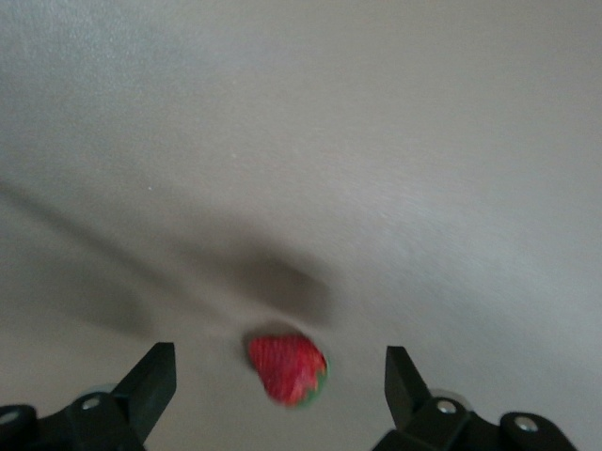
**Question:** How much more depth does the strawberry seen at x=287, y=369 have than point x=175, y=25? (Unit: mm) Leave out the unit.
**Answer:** 27

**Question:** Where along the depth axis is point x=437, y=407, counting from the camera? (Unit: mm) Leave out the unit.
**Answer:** 105

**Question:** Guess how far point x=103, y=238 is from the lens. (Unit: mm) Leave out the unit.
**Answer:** 159

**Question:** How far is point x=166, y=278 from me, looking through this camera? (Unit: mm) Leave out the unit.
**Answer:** 167

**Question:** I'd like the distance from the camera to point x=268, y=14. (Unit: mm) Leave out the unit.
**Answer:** 150

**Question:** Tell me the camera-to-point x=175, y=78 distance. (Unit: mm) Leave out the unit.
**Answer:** 150

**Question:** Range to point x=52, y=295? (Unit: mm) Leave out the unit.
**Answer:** 161

